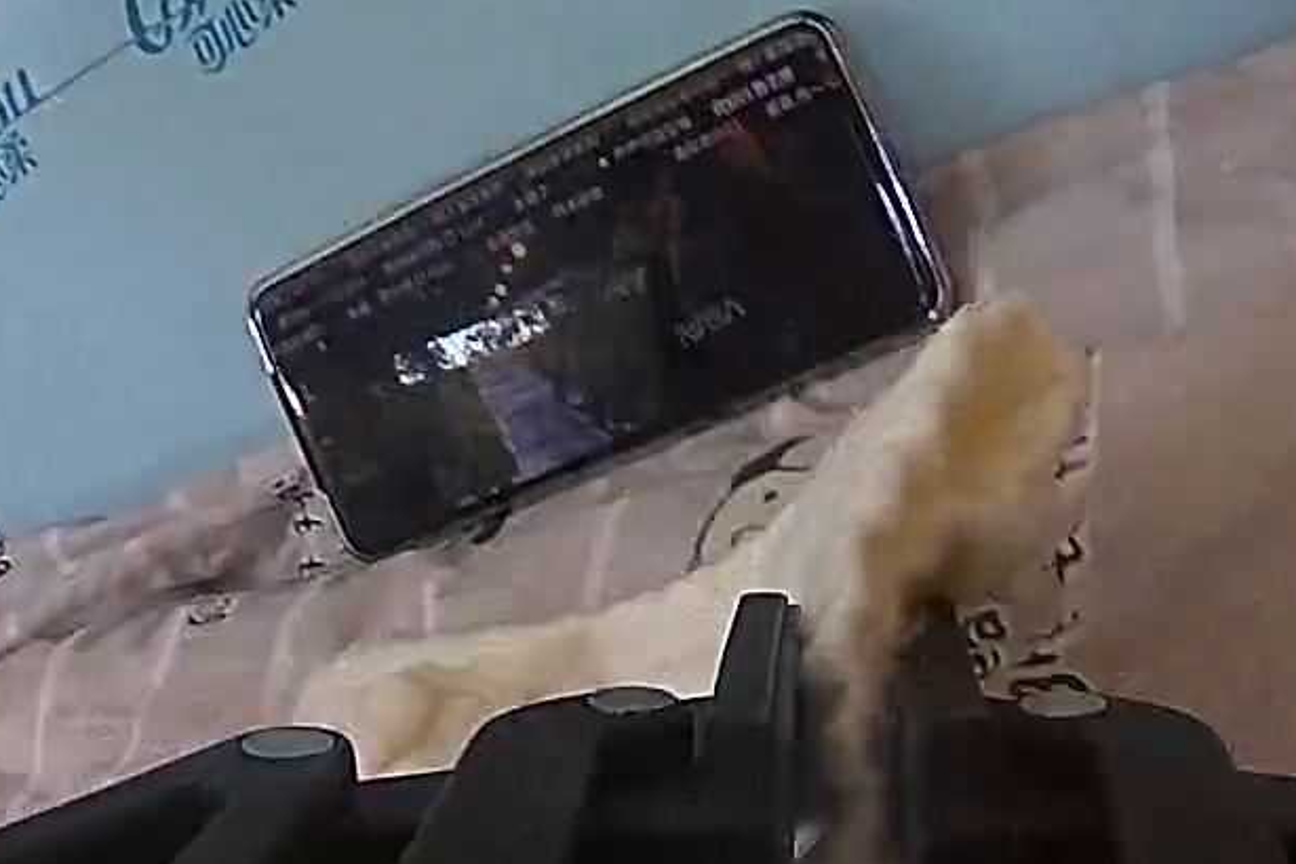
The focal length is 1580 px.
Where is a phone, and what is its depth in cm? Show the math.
Pixel: (700, 245)
Endpoints: (521, 148), (661, 439)
Span in the image = sqrt((661 - 521)**2 + (439 - 148)**2) = 323 px
Real span ~ 7.4 cm
Distance from the camera = focal length * real span / span in the image = 1580 * 7.4 / 323 = 36.2 cm
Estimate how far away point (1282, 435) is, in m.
0.21
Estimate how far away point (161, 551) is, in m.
0.38
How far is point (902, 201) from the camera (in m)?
0.34
